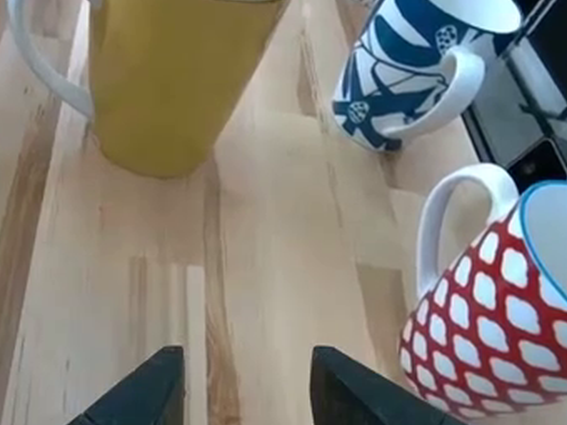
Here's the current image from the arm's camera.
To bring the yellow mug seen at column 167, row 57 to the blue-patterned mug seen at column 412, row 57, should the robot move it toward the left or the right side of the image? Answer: right
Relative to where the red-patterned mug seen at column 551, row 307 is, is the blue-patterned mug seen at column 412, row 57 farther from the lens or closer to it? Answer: farther
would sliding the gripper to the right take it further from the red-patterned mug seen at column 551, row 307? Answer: no
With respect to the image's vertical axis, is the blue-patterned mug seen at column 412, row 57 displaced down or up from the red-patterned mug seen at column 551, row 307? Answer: up
